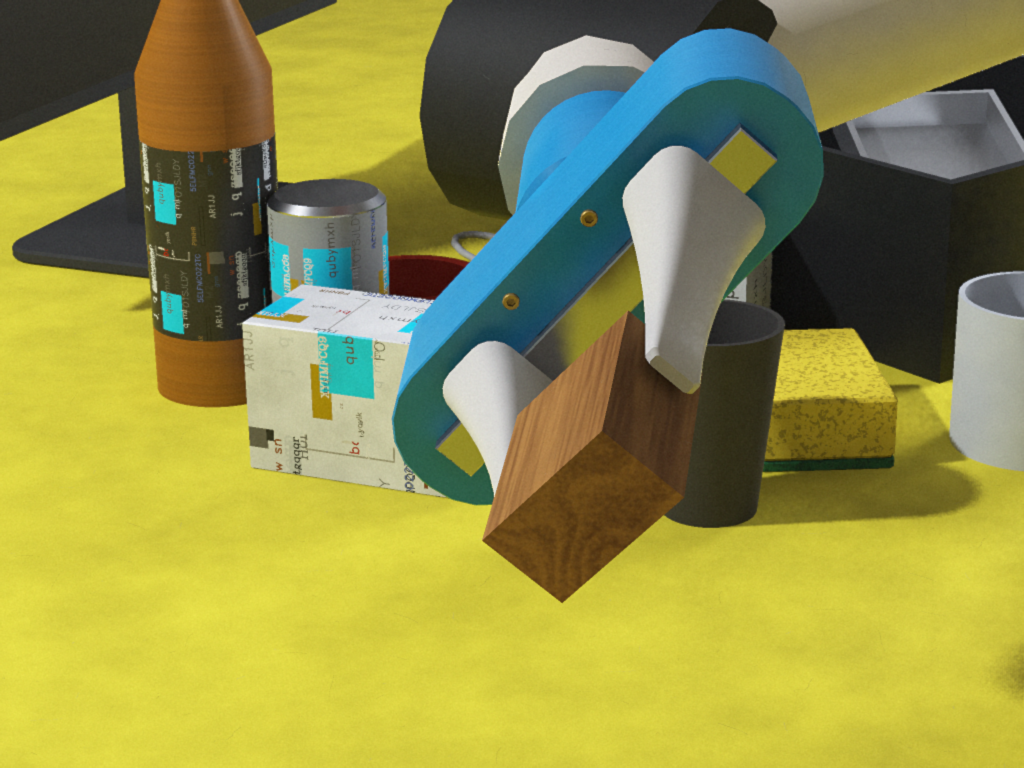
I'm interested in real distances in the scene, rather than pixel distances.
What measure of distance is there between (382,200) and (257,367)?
0.434 feet

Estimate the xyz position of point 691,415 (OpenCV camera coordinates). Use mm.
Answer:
(44, 8, 522)

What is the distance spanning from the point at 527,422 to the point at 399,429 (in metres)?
0.10

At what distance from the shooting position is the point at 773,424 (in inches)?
43.85

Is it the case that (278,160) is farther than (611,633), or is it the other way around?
(278,160)

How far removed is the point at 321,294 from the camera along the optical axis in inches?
45.19

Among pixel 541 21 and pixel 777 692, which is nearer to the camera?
pixel 541 21

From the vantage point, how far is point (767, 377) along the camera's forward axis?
1035 millimetres

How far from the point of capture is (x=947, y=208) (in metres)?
1.21

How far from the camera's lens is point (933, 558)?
1025 mm

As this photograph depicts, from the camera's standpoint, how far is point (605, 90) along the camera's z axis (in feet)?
2.35

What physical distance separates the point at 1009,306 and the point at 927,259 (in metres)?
0.07

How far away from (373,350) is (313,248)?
108mm

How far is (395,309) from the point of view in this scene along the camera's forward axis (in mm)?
1123

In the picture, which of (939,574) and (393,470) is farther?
(393,470)

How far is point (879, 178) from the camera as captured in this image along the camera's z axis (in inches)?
48.89

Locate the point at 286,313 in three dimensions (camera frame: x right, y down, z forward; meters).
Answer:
(-0.118, -0.037, 1.119)
